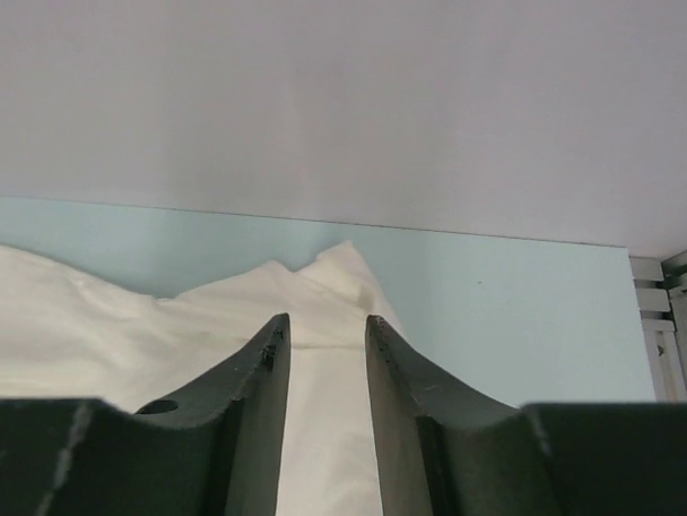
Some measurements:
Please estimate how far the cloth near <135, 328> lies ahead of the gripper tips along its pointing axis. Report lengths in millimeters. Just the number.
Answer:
95
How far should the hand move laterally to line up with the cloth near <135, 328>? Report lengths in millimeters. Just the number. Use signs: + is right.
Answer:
-145
